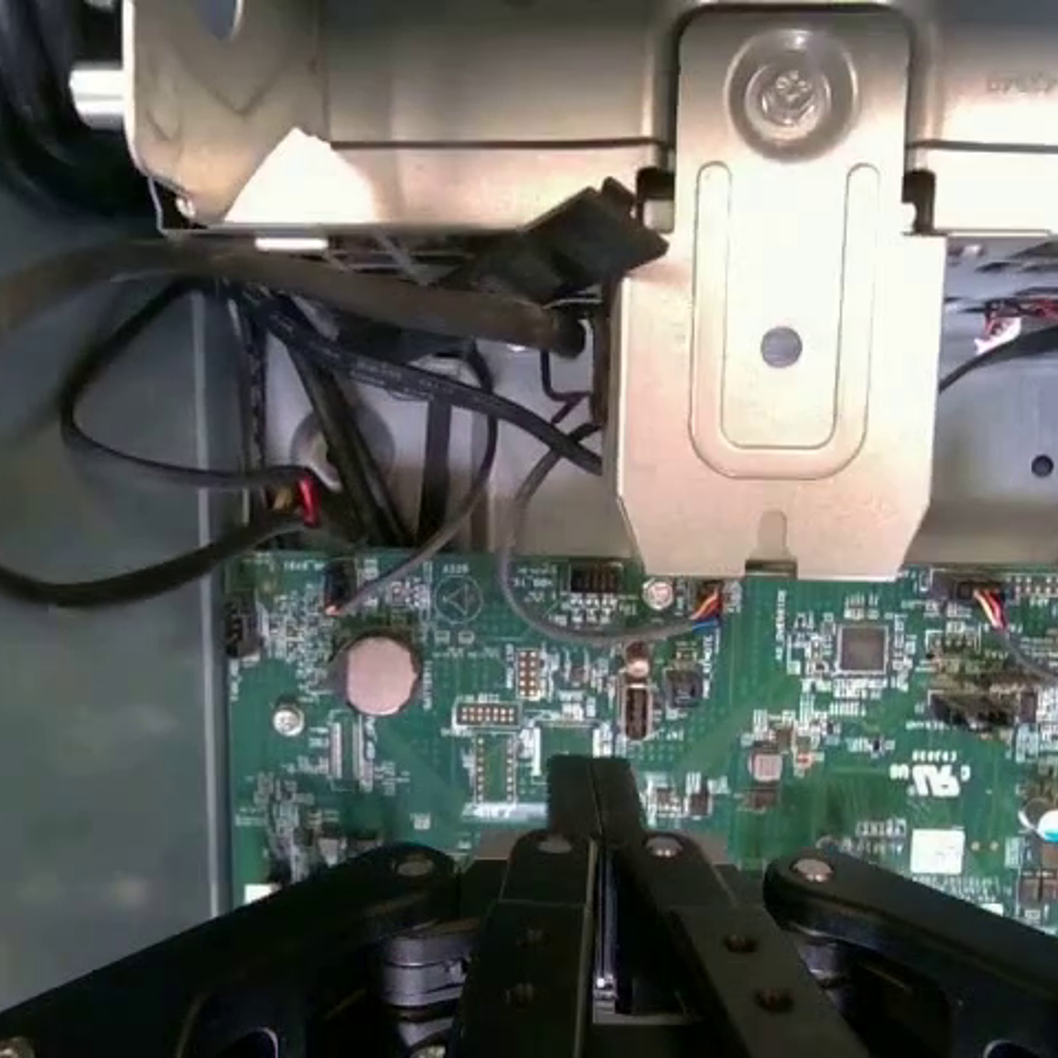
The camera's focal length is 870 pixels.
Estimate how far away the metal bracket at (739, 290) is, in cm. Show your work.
Actual size ≈ 4.7 cm
Opposite edges: (621, 288), (939, 295)
Size in pixels = √((939 − 621)² + (295 − 288)²) = 318 px
Distance = focal length × actual size / size in pixels = 870 × 4.7 / 318 = 12.9 cm
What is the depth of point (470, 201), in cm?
13.3
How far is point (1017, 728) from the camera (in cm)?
21.7
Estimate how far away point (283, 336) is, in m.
0.207
